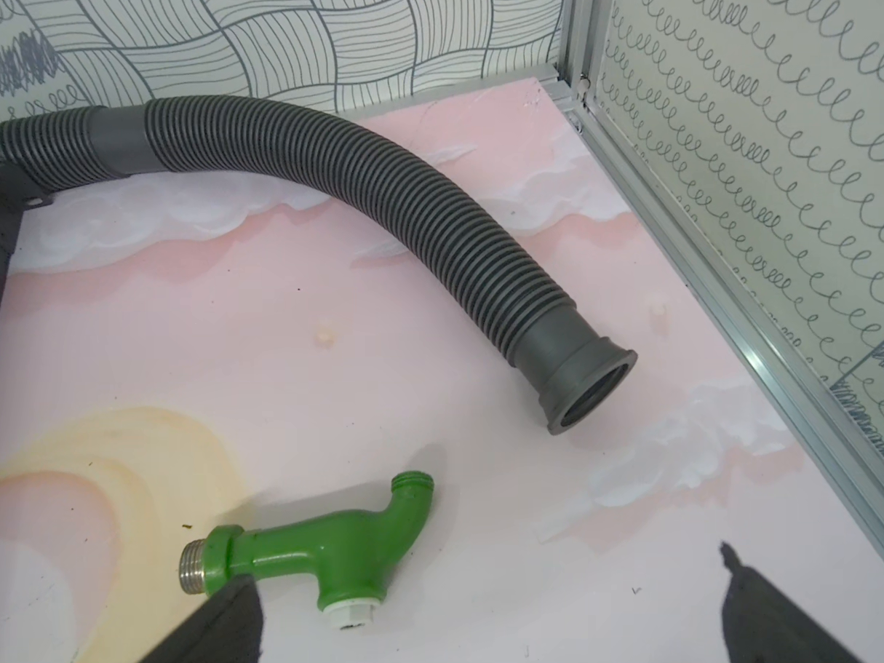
### I want to point straight at the corrugated grey hose at <191, 134>. In my camera view, up or down?
Up

### The green pipe fitting at <346, 546> is on the left or the right of the end effector?
Left

### The corrugated grey hose at <191, 134> — how far ahead of the fingertips along the approach axis? No need to be exact.
About 277 millimetres

### Sideways, where's the corrugated grey hose at <191, 134> compared to the fingertips? No need to be exact.
Left: 199 millimetres

### How far ahead along the tool axis is the green pipe fitting at <346, 546> from the TCP? No need to be exact.
About 82 millimetres

